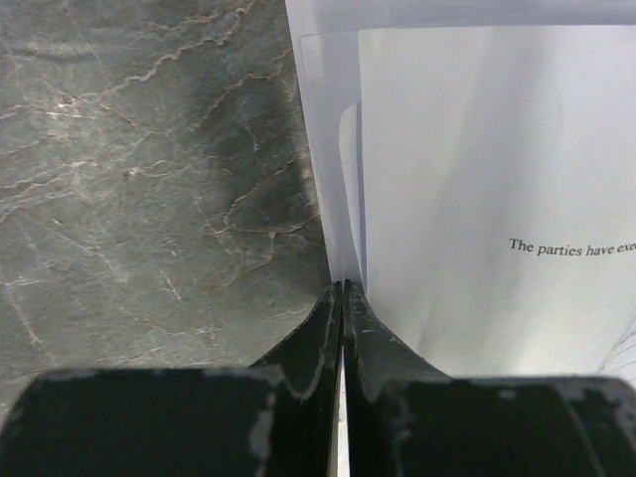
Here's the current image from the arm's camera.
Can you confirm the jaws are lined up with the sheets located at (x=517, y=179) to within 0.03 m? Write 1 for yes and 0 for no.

0

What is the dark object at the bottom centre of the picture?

It is a gripper with dark fingers.

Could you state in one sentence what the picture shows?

The picture shows a dark gripper positioned at the edge of some white papers on a veined, stone-like surface.

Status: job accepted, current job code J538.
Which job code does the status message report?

J538

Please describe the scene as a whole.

Several white sheets of paper lie on a dark grey-green surface with pale, rust-tinged veins, and one of them carries a line of printed text. A dark gripper reaches in from the bottom of the view, with its tips near the edge of the papers.

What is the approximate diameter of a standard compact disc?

About 12 centimetres

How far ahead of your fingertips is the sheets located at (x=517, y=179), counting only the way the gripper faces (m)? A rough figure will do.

About 0.03 m

